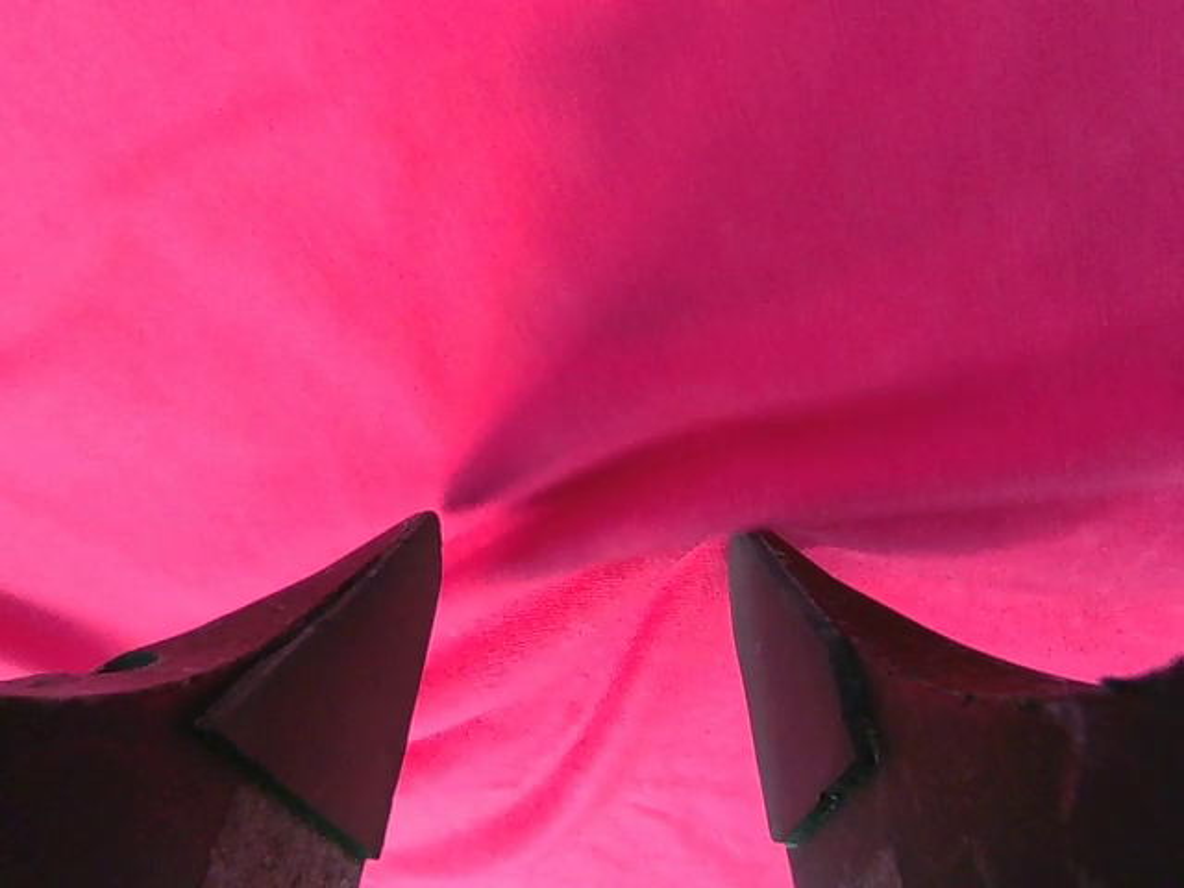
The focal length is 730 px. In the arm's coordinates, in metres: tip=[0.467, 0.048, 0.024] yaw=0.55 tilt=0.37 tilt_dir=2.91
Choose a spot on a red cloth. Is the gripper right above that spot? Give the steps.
Red cloth: pixel (618, 285)
Where the gripper would land: (581, 530)
Gap right in the image ≈ 0.006 m
Gap up in the image ≈ 0.052 m
Image right, in the arm's axes = (cos(yaw), sin(yaw)) = (cos(0.55), sin(0.55)) = (0.853, 0.523)
Image up, in the arm's axes = (-sin(yaw), cos(yaw)) = (-0.523, 0.853)
Move = gap right · image right + gap up · image up = 0.006 · (0.853, 0.523) + 0.052 · (-0.523, 0.853) = (-0.022, 0.047) m
Goal = tip + move = (0.467, 0.048) + (-0.022, 0.047) = (0.445, 0.095) m
Length of the move = √((-0.022)² + 0.047²) = 0.052 m
Lined up (within 0.02 m)? 0.052 ≥ 0.02, so no
